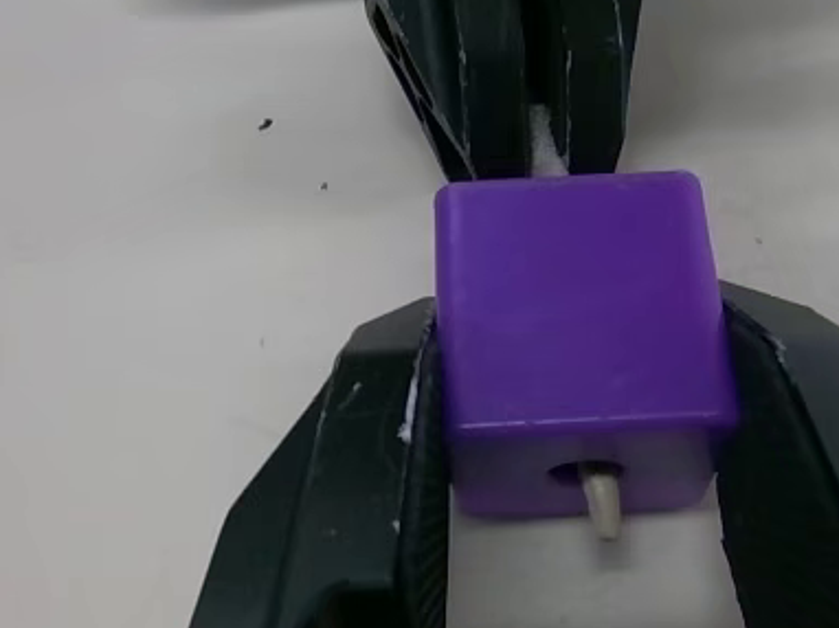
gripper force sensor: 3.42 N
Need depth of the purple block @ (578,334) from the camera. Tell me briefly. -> About 8.1cm.
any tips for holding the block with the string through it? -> grip it gently by its flat sides
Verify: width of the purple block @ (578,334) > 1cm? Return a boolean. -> true
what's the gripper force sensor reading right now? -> it's reading 3.42 N.
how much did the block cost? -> can't tell from the photo
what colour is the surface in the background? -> it's a whitish, light grey colour.
